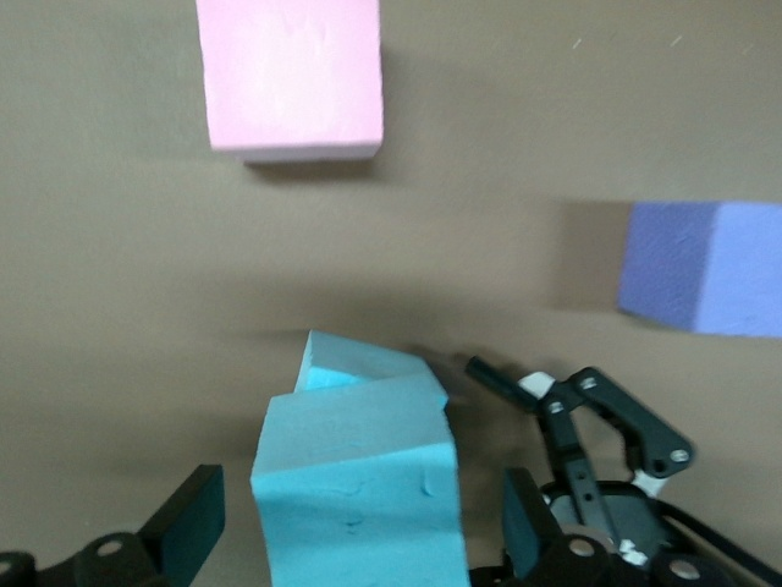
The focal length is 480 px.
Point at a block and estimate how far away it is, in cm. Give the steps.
Position in the image: (291, 66)
Opposite edges: (204, 82), (380, 76)
Span in pixels = √((380 − 204)² + (82 − 76)²) = 176 px
Actual span ≈ 6.1 cm
Distance from the camera = focal length × actual span / span in pixels = 480 × 6.1 / 176 = 16.6 cm
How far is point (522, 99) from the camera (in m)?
0.240
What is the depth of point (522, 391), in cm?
22.8
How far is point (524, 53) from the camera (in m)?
0.236
